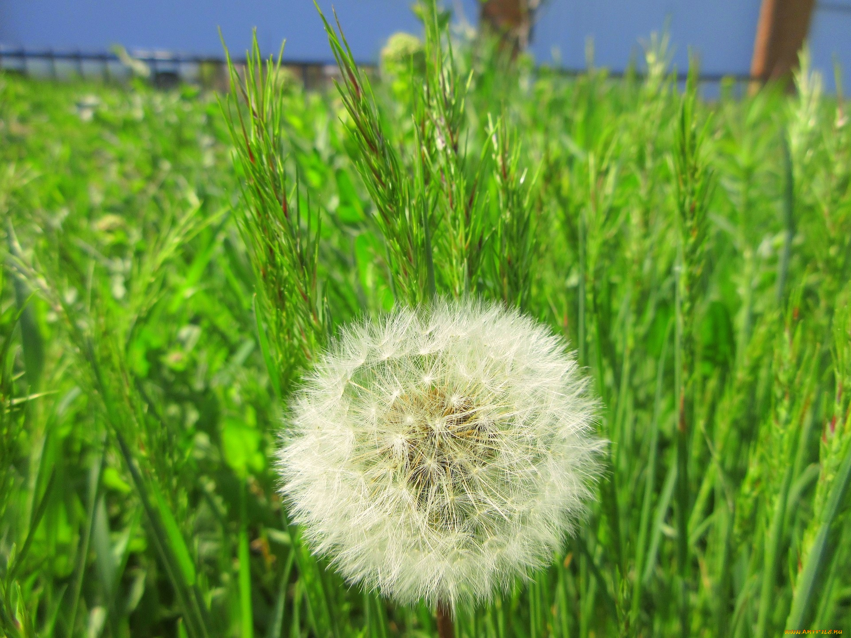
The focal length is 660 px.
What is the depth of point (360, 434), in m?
0.100
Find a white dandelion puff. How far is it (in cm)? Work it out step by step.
Location: (440, 452)
Endpoints: (297, 521), (585, 380)
Size in the image = sqrt((585 - 297)^2 + (521 - 380)^2) = 321 px
Actual size ≈ 4.6 cm
Depth = focal length * actual size / size in the image = 660 * 4.6 / 321 = 9.5 cm
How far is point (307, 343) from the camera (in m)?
0.090
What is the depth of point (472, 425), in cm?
9.8
